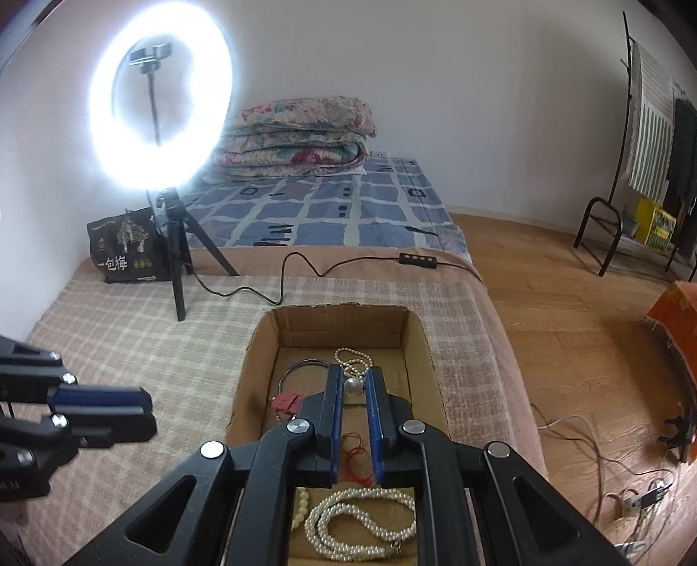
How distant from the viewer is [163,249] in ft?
1.448

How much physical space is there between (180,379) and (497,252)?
1360 millimetres

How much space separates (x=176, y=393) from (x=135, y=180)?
1.023 ft

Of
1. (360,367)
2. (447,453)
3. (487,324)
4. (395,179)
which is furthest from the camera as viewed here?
(395,179)

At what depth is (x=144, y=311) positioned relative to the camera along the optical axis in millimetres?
396

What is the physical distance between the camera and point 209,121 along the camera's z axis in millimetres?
255

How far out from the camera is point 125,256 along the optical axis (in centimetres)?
43.6

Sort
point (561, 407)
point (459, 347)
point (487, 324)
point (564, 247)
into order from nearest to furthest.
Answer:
point (459, 347)
point (487, 324)
point (561, 407)
point (564, 247)

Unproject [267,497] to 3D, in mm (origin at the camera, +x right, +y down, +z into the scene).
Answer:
(-19, 50, 49)

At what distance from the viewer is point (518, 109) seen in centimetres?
113.3

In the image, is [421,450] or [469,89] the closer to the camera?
[421,450]

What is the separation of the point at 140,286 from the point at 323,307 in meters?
0.421

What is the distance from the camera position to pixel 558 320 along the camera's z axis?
2.739 ft

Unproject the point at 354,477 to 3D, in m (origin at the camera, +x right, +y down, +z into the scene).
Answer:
(0.006, 0.174, 0.207)

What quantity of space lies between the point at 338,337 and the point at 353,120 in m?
0.846

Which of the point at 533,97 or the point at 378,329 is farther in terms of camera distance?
the point at 533,97

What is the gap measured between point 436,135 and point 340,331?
4.641ft

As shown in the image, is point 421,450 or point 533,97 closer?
point 421,450

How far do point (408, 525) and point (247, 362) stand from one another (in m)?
0.211

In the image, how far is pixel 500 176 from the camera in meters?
1.405

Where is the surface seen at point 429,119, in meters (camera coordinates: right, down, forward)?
(0.435, -0.892, 1.275)

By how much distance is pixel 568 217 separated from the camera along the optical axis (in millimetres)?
1445

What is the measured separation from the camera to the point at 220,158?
0.983 meters
